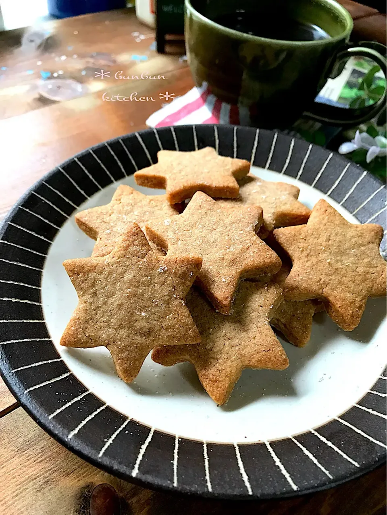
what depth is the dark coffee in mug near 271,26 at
35.0 cm.
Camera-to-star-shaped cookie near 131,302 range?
25.4 cm.
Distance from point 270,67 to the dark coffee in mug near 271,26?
5.5 cm.
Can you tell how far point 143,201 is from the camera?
29.7 cm.
